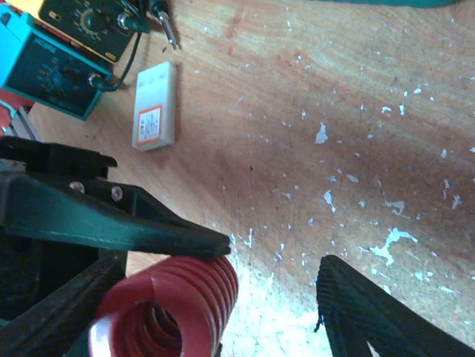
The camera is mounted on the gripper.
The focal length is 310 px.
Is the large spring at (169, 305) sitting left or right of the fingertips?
Should be left.

